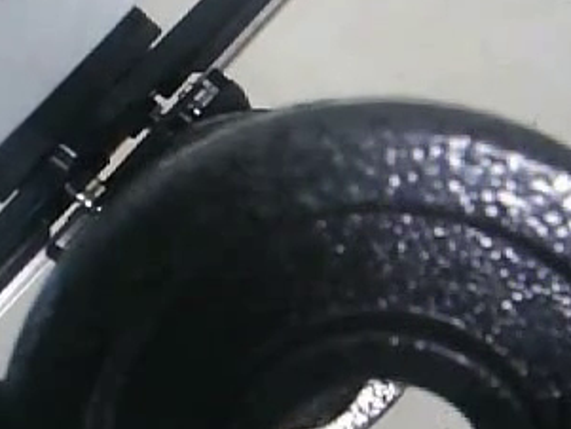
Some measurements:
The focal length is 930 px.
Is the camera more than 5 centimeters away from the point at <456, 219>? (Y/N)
Y

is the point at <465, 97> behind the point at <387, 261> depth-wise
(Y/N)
Y

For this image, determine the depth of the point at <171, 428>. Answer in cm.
10.6

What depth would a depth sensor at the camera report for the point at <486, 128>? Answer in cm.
9.4

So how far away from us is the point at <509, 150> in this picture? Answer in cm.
9.4

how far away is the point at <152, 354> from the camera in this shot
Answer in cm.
10.4

